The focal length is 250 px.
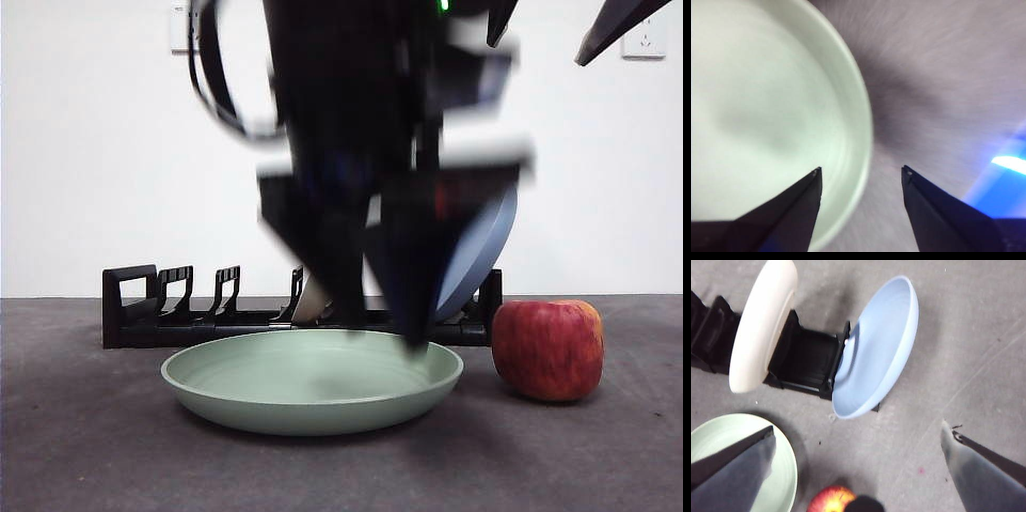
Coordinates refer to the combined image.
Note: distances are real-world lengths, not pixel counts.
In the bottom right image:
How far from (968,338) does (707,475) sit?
437 millimetres

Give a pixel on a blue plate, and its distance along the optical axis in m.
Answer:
(880, 347), 0.350 m

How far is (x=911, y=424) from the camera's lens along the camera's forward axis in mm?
392

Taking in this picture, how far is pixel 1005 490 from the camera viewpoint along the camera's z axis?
0.09 meters

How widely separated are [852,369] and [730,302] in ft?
0.94

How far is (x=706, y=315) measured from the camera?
0.39 m

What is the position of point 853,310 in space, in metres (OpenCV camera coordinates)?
(-0.009, -0.141, 0.466)

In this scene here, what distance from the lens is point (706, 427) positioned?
1.268ft

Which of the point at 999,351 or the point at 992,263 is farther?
the point at 992,263

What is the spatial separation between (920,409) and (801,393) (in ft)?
0.65

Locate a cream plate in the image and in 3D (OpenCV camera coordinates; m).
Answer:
(762, 321), at (-0.102, -0.068, 0.265)

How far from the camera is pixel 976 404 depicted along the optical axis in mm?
395

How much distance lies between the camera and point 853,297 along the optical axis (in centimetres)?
47.5

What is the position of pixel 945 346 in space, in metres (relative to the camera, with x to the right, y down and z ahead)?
(0.150, -0.068, 0.429)

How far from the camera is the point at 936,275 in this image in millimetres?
476

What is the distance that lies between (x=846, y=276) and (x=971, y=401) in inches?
12.90

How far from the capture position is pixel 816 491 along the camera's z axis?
370mm

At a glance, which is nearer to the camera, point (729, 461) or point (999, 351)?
point (729, 461)
